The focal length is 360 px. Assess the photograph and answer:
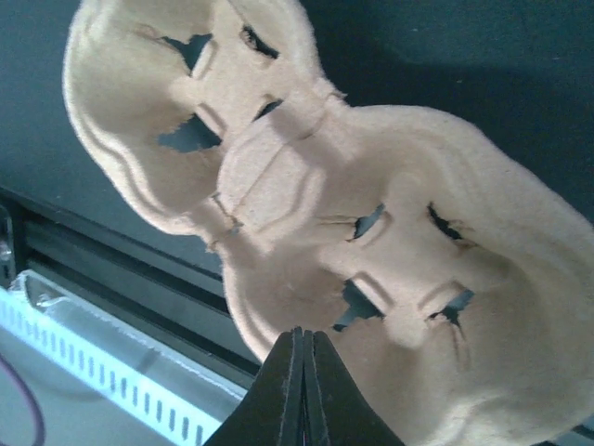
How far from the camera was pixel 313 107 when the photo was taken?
0.370 ft

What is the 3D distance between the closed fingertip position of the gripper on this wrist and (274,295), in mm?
46

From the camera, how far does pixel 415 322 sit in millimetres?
148

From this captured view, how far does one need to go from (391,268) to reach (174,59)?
134 millimetres

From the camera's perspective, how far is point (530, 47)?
0.375 ft

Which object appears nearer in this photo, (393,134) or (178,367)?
(393,134)

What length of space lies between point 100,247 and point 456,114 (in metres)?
0.22

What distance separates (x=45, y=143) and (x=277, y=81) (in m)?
0.18

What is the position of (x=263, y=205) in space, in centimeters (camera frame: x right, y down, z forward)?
(-1.0, -0.6, 11.9)

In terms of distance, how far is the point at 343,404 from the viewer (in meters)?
0.06

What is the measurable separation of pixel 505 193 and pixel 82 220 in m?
0.24

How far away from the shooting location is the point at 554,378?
0.09m

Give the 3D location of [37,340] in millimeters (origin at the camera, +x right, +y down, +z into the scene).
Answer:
(-206, 94, 289)

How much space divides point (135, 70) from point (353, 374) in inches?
6.18

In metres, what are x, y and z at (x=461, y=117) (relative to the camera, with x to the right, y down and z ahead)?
(0.059, -0.038, 0.127)

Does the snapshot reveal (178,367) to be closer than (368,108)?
No

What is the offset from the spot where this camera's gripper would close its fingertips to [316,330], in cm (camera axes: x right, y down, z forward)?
(0.6, 0.7, 4.2)

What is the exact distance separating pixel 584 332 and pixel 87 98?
191 mm

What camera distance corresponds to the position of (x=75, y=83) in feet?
0.50

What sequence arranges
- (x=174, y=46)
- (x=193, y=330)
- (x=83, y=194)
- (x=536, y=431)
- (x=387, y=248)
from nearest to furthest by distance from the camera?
(x=536, y=431)
(x=387, y=248)
(x=174, y=46)
(x=193, y=330)
(x=83, y=194)

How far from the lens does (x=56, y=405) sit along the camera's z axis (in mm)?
302

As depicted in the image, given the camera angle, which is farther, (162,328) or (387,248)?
(162,328)

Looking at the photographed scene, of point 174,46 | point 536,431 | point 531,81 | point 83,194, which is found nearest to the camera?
point 536,431

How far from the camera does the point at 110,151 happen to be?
15.1 cm

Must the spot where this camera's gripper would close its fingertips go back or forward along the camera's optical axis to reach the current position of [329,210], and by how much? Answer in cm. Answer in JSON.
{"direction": "forward", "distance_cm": 2.8}

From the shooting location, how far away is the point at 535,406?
0.311 feet

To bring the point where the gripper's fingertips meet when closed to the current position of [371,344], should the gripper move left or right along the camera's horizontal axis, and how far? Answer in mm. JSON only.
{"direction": "right", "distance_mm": 29}
